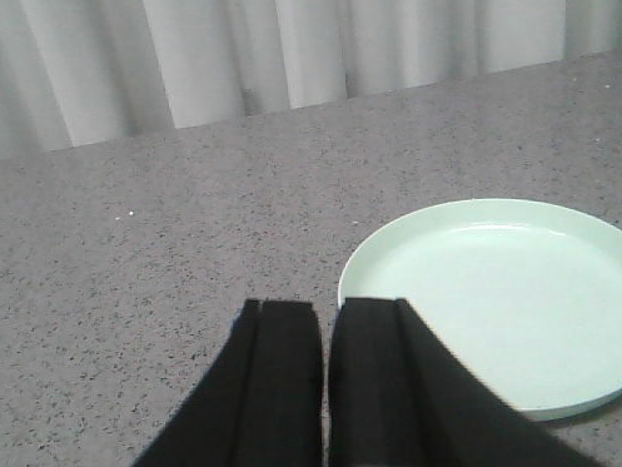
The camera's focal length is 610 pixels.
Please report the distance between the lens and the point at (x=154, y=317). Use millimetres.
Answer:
414 mm.
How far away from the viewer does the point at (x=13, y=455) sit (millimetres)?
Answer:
337 mm.
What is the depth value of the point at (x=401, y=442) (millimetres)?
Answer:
81 mm.
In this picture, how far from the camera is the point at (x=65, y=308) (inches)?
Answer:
17.3 in.
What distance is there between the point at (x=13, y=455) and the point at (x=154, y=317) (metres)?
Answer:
0.112 m.
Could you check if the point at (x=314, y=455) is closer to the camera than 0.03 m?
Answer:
No.
